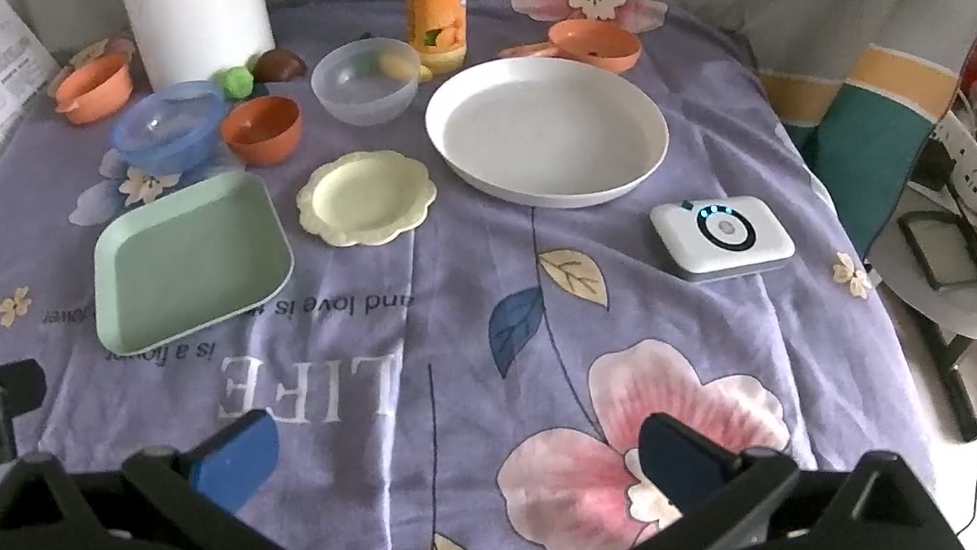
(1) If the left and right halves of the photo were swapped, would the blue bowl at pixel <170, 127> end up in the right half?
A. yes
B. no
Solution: A
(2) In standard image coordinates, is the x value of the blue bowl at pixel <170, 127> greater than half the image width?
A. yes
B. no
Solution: B
